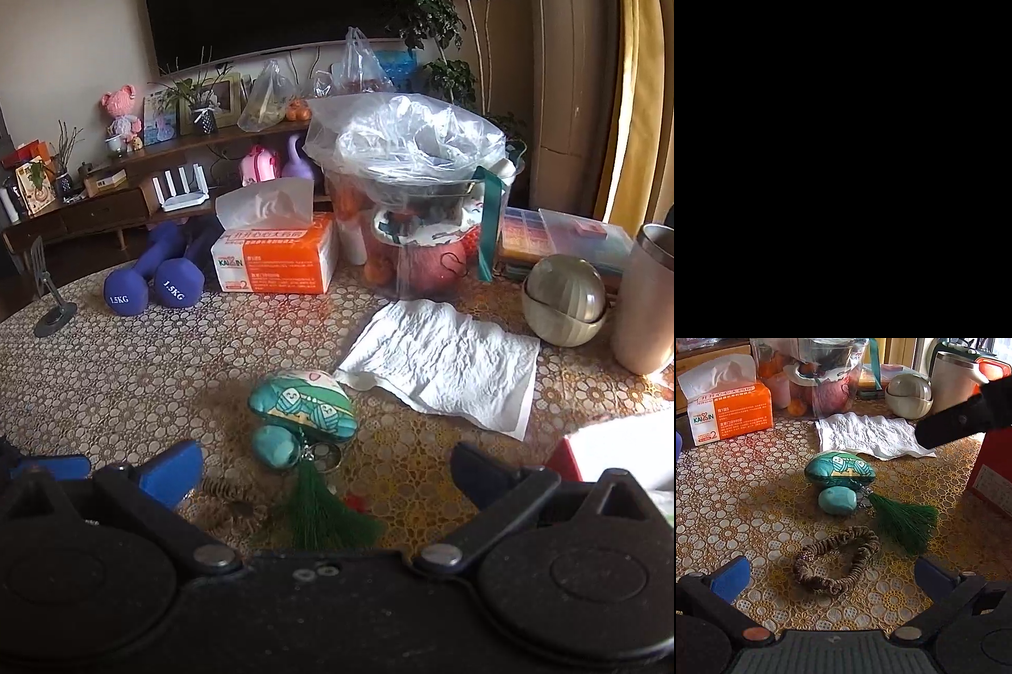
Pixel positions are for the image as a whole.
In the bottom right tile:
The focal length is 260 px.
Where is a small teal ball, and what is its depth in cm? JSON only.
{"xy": [837, 501], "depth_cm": 25.2}
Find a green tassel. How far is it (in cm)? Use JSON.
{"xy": [904, 519], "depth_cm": 23.8}
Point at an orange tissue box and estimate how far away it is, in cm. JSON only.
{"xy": [731, 411], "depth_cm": 34.3}
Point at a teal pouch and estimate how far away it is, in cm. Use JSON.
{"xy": [839, 469], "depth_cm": 25.8}
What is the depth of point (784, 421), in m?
0.424
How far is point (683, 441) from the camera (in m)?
0.365
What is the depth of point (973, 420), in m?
0.114
